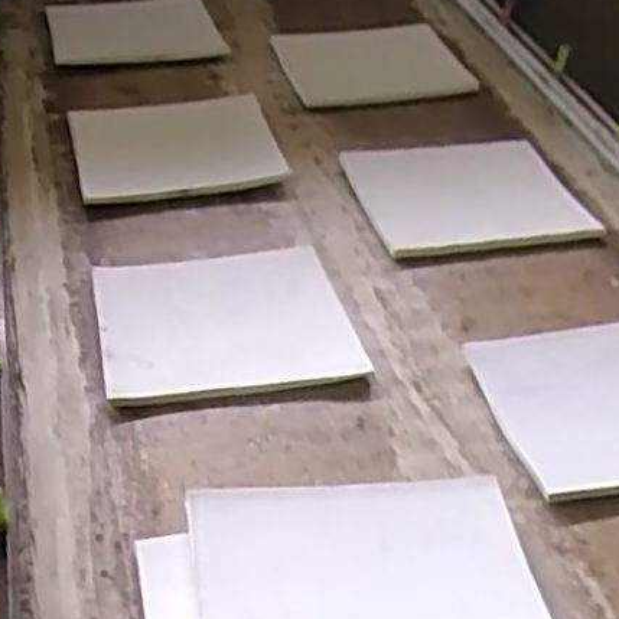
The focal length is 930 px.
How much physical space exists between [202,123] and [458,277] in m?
0.403

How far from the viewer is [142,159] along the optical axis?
1.155 metres

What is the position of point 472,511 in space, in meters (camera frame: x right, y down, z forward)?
(0.133, 0.167, 0.785)

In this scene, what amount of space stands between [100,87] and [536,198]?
0.601m

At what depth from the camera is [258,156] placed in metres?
1.166

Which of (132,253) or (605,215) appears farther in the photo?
(605,215)

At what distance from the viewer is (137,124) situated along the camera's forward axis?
122.4 cm

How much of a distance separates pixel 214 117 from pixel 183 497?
61.3 centimetres

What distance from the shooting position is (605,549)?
81.4 centimetres

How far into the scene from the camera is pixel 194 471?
0.832 m

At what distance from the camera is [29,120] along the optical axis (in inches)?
48.42

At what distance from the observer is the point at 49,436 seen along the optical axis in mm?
860

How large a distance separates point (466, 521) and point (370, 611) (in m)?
0.114

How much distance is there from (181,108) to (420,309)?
0.459 m

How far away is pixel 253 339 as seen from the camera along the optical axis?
0.952 metres

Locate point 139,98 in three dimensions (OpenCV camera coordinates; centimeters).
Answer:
(-23.6, -29.0, 127.0)

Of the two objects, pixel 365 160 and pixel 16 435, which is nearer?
pixel 16 435

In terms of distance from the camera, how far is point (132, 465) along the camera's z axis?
83.2cm

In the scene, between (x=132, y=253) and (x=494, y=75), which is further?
(x=494, y=75)

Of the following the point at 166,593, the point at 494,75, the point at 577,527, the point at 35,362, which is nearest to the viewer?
the point at 166,593

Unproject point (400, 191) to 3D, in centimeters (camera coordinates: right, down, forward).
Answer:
(10.8, -14.5, 115.9)

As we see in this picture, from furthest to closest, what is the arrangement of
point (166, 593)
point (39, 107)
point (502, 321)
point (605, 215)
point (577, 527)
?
1. point (39, 107)
2. point (605, 215)
3. point (502, 321)
4. point (577, 527)
5. point (166, 593)

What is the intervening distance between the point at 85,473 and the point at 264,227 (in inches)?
16.23
